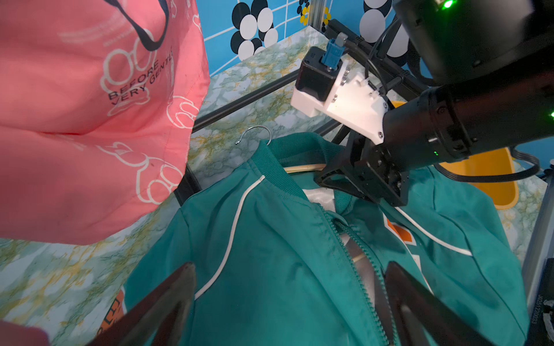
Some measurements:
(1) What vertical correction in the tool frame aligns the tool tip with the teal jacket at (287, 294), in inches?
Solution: Move 3.2 in down.
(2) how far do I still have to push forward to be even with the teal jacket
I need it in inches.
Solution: 1.5 in in the pointing direction.
